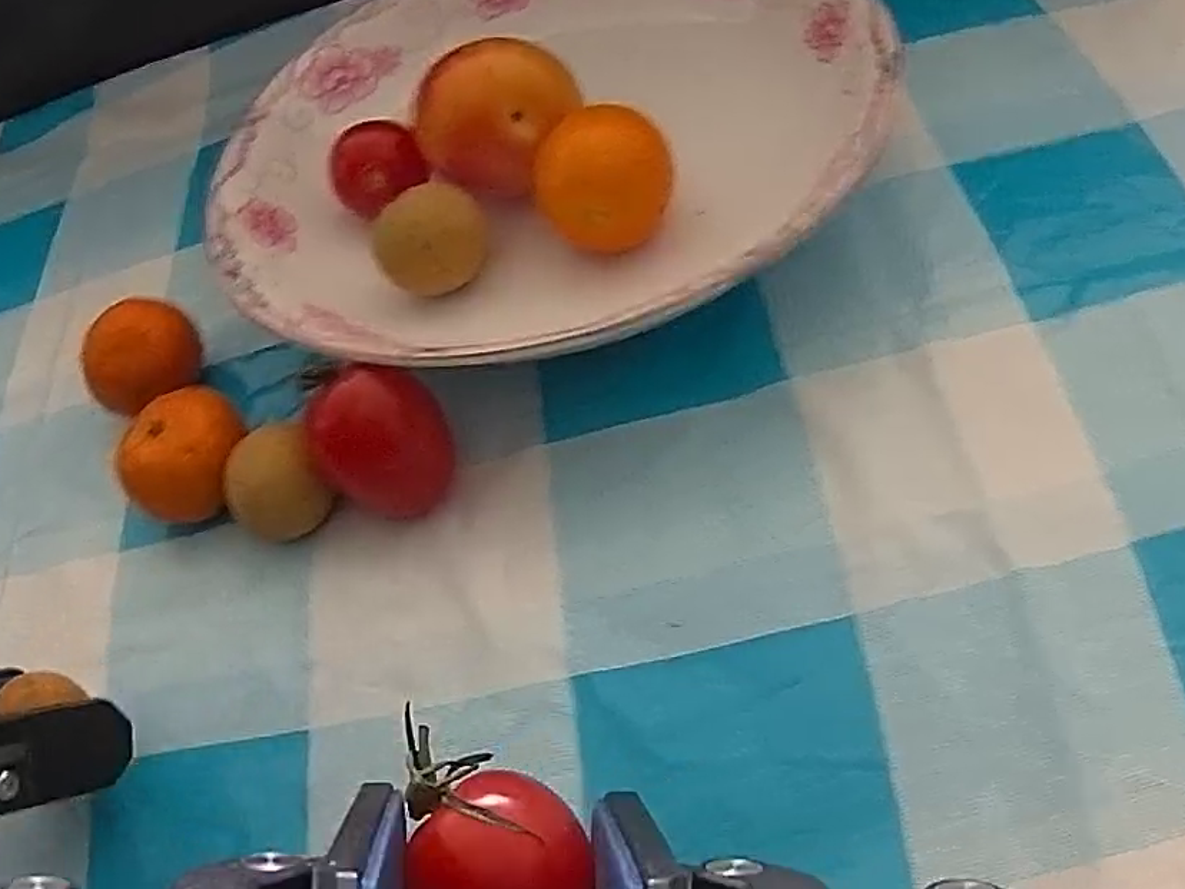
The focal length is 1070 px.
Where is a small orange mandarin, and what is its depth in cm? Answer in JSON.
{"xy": [606, 163], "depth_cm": 22.5}
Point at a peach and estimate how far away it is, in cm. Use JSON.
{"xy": [494, 98], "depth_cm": 23.9}
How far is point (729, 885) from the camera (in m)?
0.099
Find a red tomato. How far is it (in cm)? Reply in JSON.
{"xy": [382, 447], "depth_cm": 21.7}
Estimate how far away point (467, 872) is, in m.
0.128
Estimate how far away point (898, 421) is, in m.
0.206
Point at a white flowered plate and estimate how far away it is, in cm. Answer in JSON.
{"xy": [733, 33], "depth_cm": 26.7}
